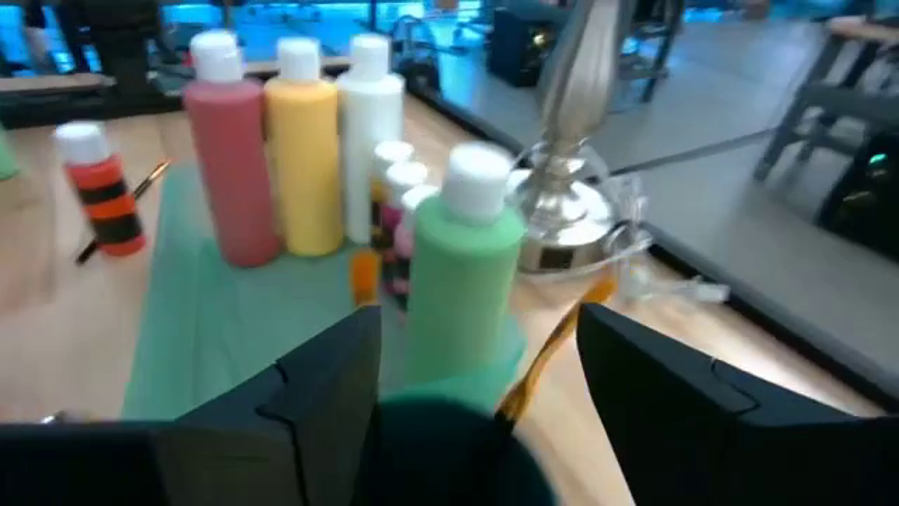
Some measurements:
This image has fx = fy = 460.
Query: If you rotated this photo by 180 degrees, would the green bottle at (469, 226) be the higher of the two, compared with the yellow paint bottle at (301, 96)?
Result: Yes.
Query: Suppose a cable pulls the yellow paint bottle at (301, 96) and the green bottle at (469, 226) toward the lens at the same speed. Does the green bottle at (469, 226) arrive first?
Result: Yes.
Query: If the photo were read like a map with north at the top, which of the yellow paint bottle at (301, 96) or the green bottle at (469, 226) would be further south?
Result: The green bottle.
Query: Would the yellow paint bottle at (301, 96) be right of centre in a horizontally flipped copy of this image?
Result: Yes.
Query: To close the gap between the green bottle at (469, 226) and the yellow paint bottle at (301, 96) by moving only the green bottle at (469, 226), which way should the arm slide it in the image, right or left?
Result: Left.
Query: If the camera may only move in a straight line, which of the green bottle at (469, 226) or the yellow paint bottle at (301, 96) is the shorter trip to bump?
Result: The green bottle.
